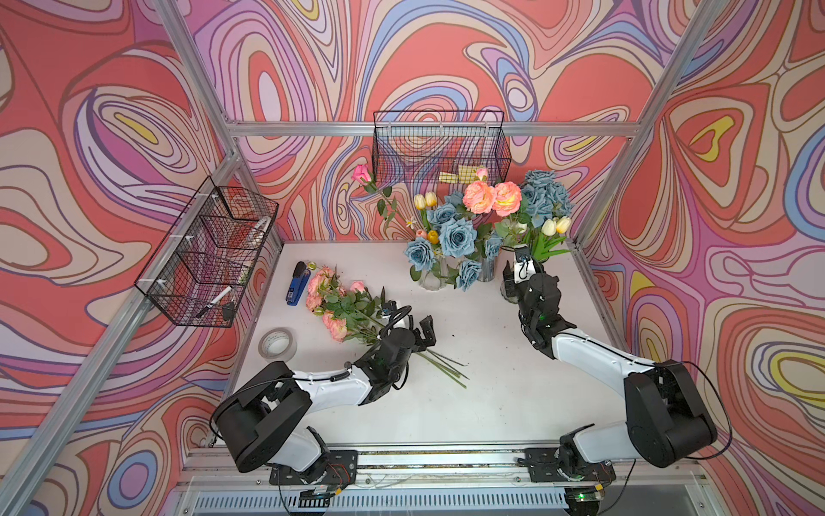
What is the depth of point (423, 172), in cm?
105.8
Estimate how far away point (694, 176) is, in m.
0.756
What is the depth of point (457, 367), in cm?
90.9
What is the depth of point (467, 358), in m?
0.924
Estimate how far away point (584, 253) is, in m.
1.260
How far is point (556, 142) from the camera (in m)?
0.979
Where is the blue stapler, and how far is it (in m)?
(301, 274), 1.082 m
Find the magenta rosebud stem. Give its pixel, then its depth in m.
(361, 172), 0.834 m
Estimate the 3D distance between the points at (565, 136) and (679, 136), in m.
0.275
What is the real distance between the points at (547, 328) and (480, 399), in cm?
31.1
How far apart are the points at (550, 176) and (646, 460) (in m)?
0.632
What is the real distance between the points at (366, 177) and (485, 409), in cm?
69.5
